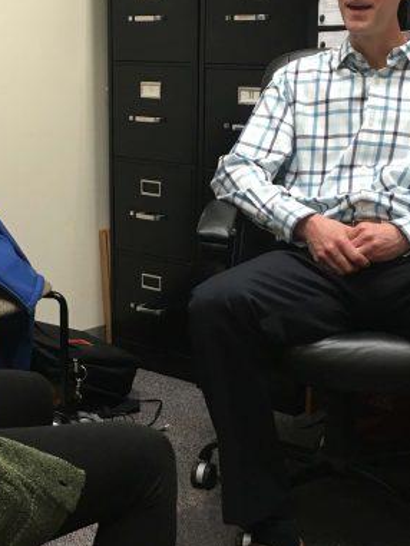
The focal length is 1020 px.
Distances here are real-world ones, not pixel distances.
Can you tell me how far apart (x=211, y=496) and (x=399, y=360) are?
2.27ft

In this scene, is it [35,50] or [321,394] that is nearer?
[321,394]

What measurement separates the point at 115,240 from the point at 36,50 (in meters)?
0.66

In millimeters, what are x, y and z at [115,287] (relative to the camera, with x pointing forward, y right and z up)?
(3434, -302, -48)

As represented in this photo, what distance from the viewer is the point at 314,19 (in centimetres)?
288

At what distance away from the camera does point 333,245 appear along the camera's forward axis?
2.09 meters

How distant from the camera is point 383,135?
229 cm

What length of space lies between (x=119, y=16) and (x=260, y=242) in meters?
1.19

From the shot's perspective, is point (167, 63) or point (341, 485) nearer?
point (341, 485)

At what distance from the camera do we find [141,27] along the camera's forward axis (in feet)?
10.5

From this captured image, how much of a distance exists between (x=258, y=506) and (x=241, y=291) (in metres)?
0.41

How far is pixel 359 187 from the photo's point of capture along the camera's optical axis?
2298 mm

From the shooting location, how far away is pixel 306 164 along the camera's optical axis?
236 centimetres

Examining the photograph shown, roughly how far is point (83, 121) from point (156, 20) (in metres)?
0.45

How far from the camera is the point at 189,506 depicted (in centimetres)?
238

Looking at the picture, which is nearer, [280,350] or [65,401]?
[280,350]

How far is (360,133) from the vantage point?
230cm

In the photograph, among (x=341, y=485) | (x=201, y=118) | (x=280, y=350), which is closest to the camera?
(x=280, y=350)

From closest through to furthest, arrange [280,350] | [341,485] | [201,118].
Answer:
[280,350], [341,485], [201,118]

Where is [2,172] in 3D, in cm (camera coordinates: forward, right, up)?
(317, -63, 31)

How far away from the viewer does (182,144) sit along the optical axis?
3.15 metres

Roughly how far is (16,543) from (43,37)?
7.68 feet

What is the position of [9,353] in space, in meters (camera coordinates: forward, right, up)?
(2.51, -0.48, -0.20)
